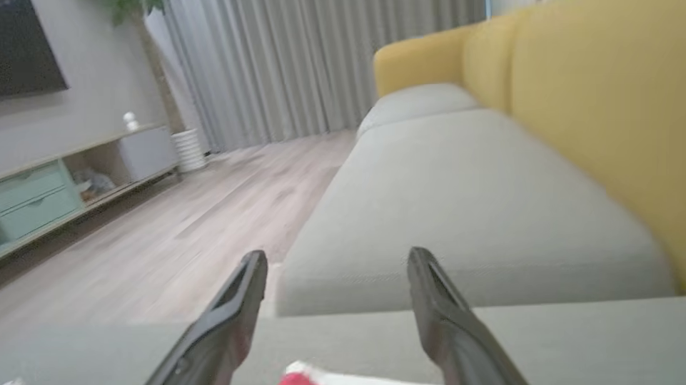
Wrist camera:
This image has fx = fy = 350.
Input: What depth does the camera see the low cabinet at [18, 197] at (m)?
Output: 1.717 meters
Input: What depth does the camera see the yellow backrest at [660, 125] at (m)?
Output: 0.503 meters
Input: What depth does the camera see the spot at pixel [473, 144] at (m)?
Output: 0.899 meters
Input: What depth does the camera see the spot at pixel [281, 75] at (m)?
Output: 3.548 meters
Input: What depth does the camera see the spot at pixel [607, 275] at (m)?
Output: 0.436 meters
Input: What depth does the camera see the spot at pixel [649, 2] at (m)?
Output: 0.545 meters
